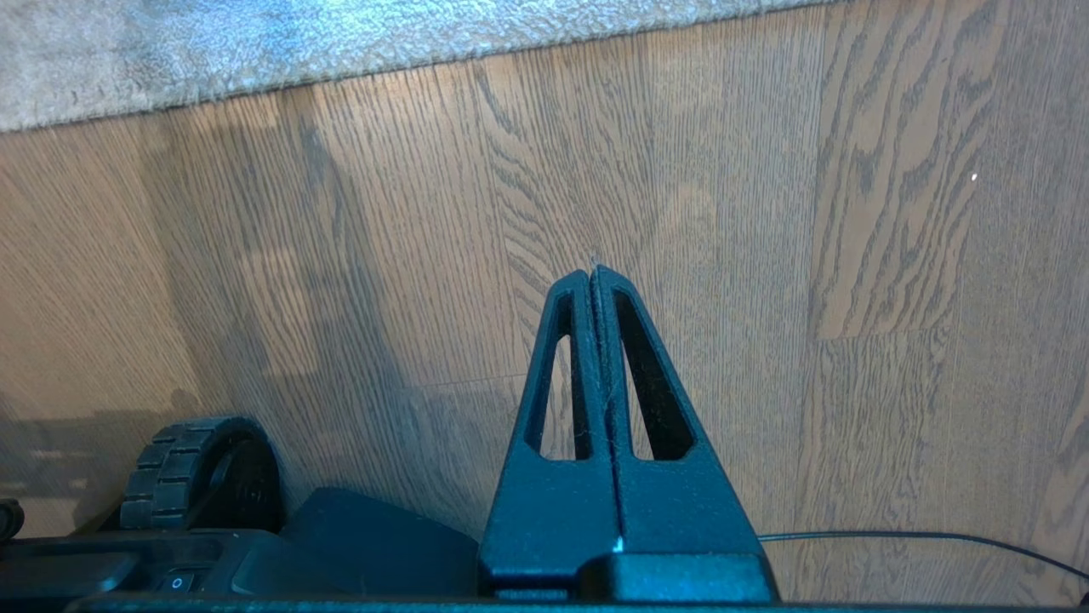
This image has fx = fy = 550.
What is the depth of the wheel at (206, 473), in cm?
47.5
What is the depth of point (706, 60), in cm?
39.1
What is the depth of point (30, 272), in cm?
47.5
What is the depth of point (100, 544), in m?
0.36
